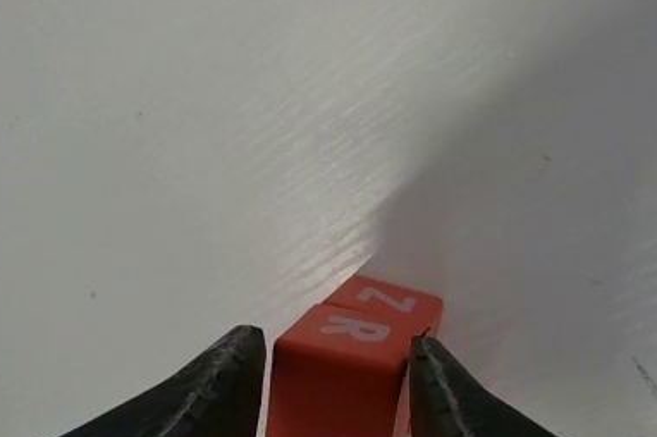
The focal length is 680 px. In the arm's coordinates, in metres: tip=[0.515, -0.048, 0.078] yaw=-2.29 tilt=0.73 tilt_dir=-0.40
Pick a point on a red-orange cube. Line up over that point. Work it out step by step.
Red-orange cube: pixel (337, 362)
Where the gripper would land: (332, 348)
Offset right in the image ≈ 0.003 m
Offset up in the image ≈ -0.002 m
Image right, in the arm's axes = (cos(yaw), sin(yaw)) = (cos(-2.29), sin(-2.29)) = (-0.659, -0.752)
Image up, in the arm's axes = (-sin(yaw), cos(yaw)) = (0.752, -0.659)
Move = offset right * image right + offset up * image up = 0.003 * (-0.659, -0.752) + (-0.002) * (0.752, -0.659) = (-0.003, -0.001) m
New position = tip + move = (0.515, -0.048) + (-0.003, -0.001) = (0.512, -0.049) m
Distance to move = sqrt((-0.003)^2 + (-0.001)^2) = 0.003 m
Lined up before the move (within 0.02 m)? 0.003 < 0.02, so yes
